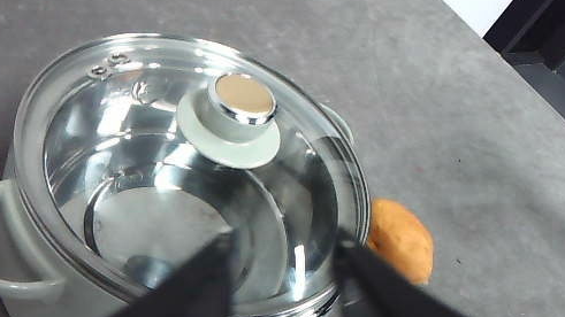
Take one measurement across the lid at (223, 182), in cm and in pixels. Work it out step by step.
True size ≈ 23.7 cm
Opposite edges: (14, 135), (368, 216)
Apparent size = √((368 − 14)² + (216 − 135)²) = 363 px
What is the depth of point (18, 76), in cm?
51.2
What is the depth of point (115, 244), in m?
0.40
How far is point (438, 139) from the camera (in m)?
0.73
